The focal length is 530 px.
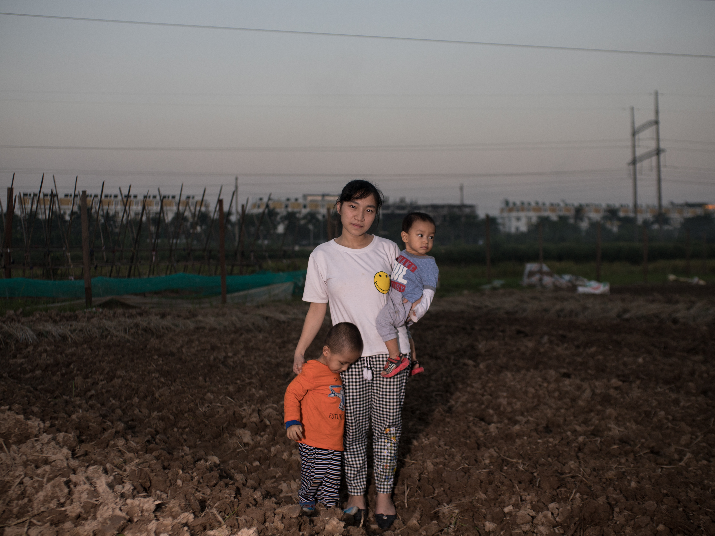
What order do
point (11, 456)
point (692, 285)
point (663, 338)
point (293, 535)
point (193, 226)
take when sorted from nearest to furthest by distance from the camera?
point (293, 535) < point (11, 456) < point (663, 338) < point (193, 226) < point (692, 285)

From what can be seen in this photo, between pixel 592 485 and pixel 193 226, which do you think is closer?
pixel 592 485

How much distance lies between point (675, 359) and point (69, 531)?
5124mm

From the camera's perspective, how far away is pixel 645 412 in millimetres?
3668

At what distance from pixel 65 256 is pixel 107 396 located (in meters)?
6.47

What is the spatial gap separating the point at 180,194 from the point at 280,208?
556 inches

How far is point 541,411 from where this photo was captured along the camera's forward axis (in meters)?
3.67

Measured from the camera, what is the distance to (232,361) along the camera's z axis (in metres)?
4.75

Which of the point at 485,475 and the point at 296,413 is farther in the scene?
the point at 485,475

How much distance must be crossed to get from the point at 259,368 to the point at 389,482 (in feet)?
8.02

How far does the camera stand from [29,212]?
10055 millimetres

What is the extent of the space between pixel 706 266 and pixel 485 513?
21.6 metres

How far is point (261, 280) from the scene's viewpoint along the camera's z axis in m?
9.25

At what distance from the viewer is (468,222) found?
106 ft

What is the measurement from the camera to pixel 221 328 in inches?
232

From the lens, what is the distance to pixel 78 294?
21.9ft

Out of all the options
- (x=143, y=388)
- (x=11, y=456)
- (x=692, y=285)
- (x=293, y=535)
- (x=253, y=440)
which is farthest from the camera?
(x=692, y=285)

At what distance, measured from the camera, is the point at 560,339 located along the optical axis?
6086mm

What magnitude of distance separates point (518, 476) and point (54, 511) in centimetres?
210

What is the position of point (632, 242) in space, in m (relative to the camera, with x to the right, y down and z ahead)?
(13.50, -1.23, 25.81)

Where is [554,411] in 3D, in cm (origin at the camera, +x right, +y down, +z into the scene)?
(138, 100, 369)

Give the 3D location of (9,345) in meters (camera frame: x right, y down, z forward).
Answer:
(-2.91, 0.65, 4.50)
